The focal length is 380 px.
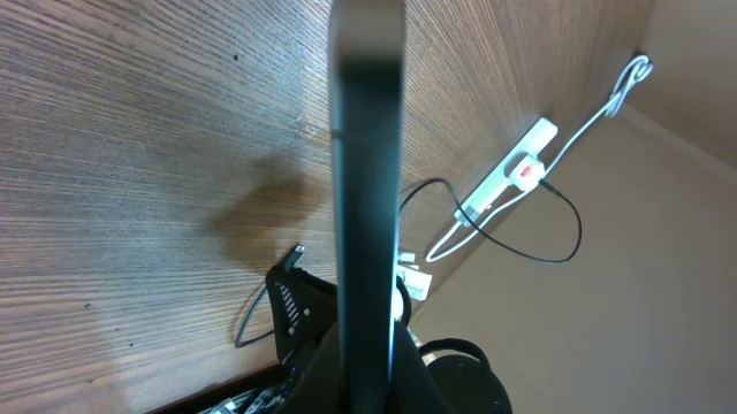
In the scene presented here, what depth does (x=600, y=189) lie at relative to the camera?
874 mm

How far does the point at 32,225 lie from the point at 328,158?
170mm

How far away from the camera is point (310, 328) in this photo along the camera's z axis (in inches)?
11.34

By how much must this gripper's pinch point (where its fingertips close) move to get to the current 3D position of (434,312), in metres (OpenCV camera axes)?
(0.178, 0.249, 0.917)

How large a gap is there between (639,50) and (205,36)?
0.782 metres

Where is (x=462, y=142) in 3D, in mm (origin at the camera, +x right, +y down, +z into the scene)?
(105, -75, 423)

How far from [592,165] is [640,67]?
0.842ft

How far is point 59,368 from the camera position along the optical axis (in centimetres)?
24.0

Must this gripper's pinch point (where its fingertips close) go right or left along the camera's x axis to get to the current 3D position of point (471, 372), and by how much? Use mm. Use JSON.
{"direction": "right", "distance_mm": 62}

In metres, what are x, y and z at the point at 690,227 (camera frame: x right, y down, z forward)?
(0.687, 0.040, 0.790)

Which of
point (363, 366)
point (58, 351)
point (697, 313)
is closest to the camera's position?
point (363, 366)

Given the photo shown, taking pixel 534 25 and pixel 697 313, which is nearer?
pixel 534 25

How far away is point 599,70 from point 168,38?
0.655m

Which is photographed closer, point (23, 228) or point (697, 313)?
point (23, 228)

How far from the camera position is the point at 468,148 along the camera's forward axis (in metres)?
0.451

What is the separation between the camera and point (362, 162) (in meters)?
0.048

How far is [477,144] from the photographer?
459mm

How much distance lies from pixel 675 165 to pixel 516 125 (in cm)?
56.9

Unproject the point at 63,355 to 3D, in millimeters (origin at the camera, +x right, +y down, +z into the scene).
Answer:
(-195, 94, 236)

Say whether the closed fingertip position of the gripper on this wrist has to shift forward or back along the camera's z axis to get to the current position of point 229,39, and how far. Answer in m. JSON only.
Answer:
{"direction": "forward", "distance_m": 0.072}

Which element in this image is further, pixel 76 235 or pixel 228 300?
pixel 228 300

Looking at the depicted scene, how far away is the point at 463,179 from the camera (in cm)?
51.7

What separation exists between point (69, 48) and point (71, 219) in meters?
0.084

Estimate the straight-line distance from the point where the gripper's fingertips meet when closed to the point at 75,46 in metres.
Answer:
0.144

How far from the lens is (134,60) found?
0.483 ft

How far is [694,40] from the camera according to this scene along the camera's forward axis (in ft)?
1.831

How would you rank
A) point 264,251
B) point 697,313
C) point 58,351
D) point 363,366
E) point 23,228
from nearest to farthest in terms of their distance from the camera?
point 363,366, point 23,228, point 58,351, point 264,251, point 697,313
